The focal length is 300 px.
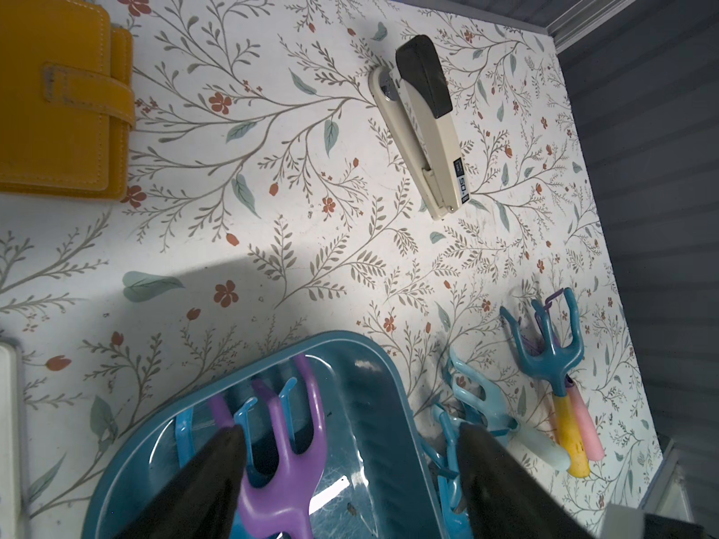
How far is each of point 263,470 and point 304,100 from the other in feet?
0.878

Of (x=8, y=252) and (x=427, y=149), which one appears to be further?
(x=427, y=149)

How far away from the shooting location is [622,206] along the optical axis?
54.7cm

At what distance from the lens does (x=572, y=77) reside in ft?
1.849

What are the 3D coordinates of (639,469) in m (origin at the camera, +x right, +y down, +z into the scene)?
(0.432, 0.290, 0.487)

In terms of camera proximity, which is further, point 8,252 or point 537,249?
point 537,249

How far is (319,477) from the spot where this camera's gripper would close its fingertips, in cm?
14.2

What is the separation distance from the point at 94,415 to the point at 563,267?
1.722ft

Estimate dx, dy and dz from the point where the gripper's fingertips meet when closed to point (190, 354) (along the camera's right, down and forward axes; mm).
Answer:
(-104, 1, 94)

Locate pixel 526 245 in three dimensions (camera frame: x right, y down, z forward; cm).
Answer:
(21.5, -2.9, 40.1)

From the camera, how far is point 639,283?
0.550 m

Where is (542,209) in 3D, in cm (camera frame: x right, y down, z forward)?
(25.4, -7.9, 43.2)

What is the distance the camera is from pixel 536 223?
16.54 inches

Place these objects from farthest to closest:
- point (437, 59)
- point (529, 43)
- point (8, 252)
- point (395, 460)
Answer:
point (529, 43), point (437, 59), point (395, 460), point (8, 252)

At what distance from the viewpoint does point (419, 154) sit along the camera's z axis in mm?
305

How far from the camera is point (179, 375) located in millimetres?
184

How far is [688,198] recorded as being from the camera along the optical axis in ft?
1.581

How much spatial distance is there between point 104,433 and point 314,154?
225 mm

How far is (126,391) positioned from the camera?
6.69 inches

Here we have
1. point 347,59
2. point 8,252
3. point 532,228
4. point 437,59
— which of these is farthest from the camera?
point 532,228

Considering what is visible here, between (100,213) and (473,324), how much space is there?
33.1 centimetres

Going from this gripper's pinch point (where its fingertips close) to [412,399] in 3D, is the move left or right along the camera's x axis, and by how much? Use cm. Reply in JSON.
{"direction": "right", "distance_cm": 5.1}

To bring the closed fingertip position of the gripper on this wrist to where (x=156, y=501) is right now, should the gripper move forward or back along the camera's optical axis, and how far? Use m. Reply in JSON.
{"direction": "back", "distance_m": 0.031}

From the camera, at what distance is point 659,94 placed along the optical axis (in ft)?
1.584

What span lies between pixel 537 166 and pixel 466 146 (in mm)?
147

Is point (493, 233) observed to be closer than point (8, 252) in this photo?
No

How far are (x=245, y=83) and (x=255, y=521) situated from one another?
0.916ft
